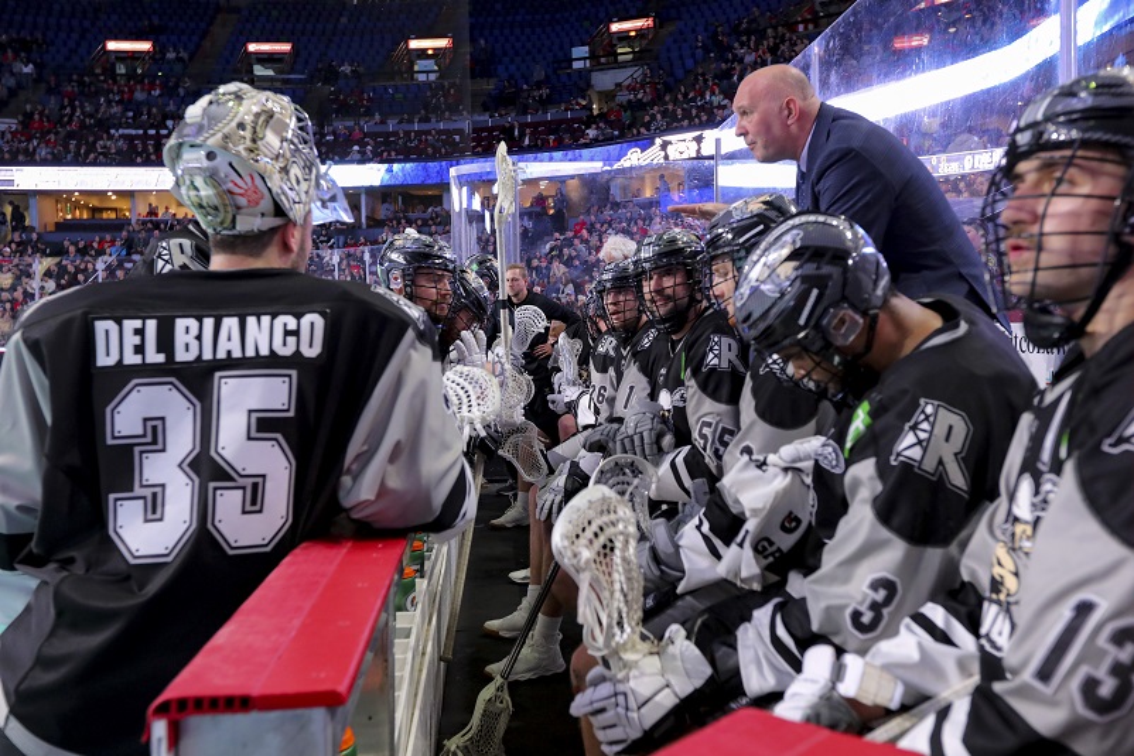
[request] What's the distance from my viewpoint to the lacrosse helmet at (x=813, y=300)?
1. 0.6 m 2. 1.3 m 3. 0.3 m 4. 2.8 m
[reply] 4
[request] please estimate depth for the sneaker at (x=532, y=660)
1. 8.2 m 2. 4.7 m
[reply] 2
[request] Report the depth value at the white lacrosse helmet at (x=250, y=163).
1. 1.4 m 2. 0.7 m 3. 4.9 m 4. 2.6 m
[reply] 4
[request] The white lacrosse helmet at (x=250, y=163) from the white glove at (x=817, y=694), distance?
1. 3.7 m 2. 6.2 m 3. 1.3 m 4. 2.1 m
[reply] 3
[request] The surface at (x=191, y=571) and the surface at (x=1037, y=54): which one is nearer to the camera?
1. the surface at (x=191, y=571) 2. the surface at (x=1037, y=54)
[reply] 1
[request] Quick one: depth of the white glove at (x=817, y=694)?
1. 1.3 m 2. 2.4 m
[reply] 2
